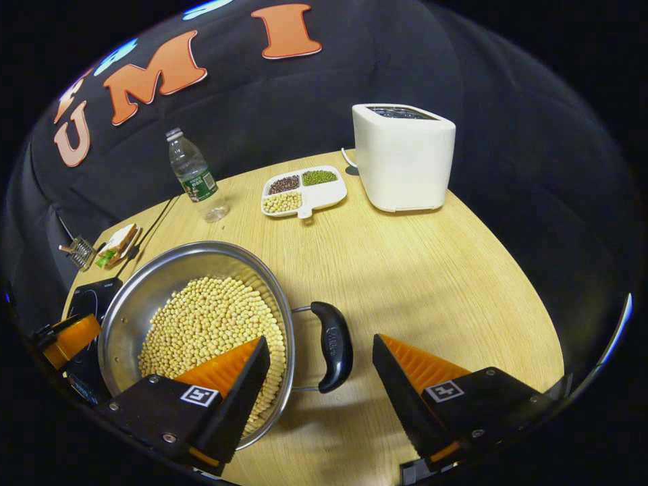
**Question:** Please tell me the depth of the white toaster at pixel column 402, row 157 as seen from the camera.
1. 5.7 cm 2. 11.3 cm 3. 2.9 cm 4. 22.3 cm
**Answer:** 4. 22.3 cm

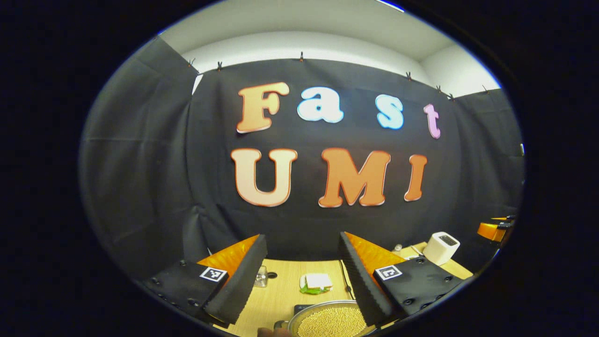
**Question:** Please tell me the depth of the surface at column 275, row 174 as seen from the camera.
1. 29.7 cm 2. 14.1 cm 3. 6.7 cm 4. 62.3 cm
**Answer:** 4. 62.3 cm

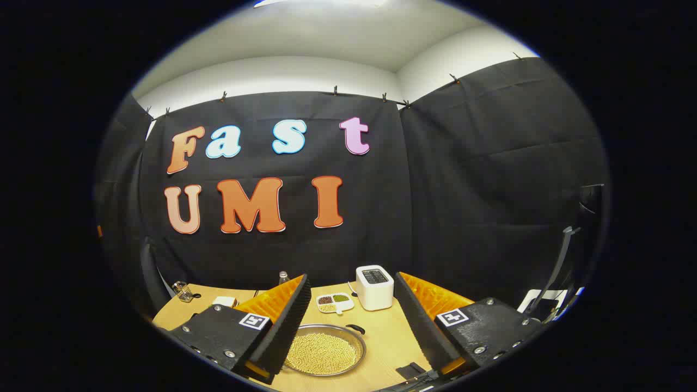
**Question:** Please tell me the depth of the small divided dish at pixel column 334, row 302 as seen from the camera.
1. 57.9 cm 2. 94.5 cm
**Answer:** 1. 57.9 cm

